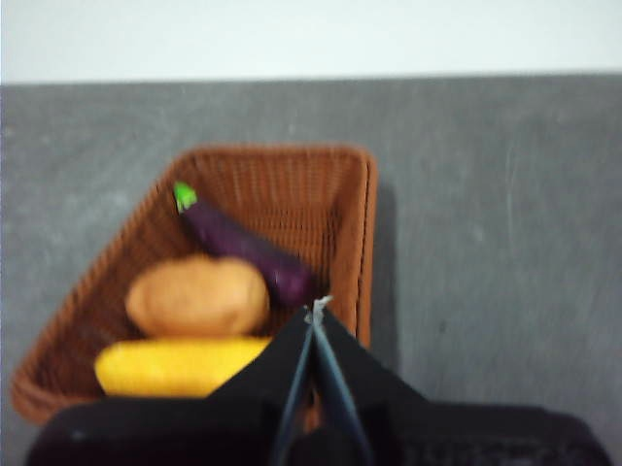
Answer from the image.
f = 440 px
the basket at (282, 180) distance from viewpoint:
43.4 centimeters.
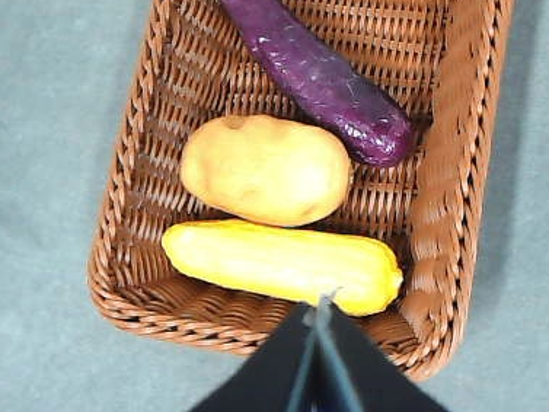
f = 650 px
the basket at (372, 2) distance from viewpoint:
40.1 centimeters.
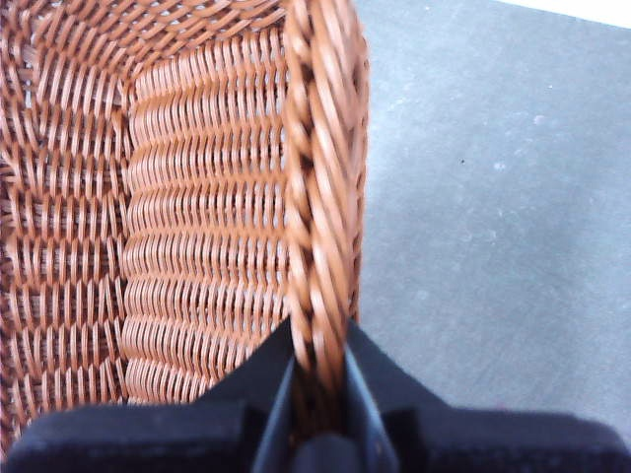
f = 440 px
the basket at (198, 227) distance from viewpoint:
19.8 centimeters.
